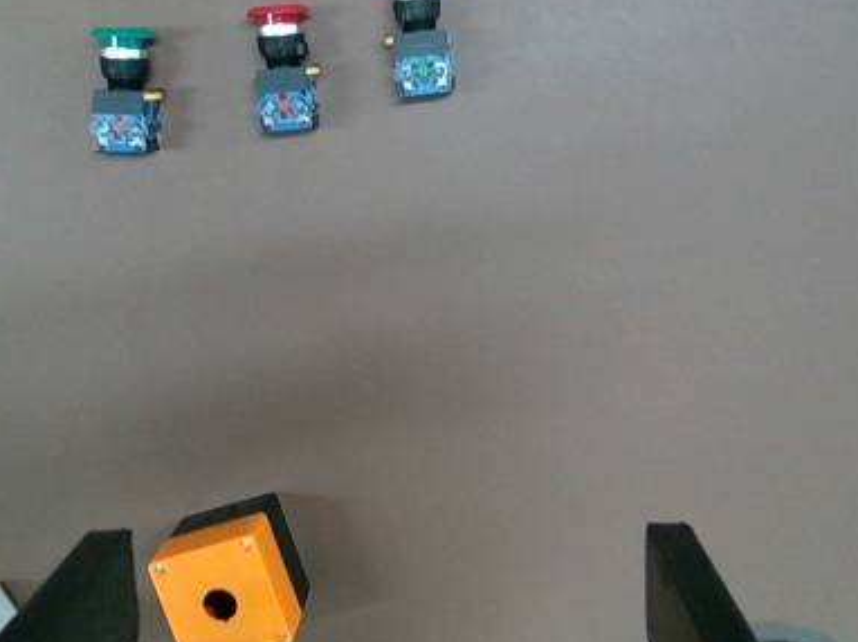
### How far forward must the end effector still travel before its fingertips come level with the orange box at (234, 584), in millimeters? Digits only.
356

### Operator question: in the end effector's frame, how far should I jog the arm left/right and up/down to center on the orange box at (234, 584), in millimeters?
left: 119, down: 207

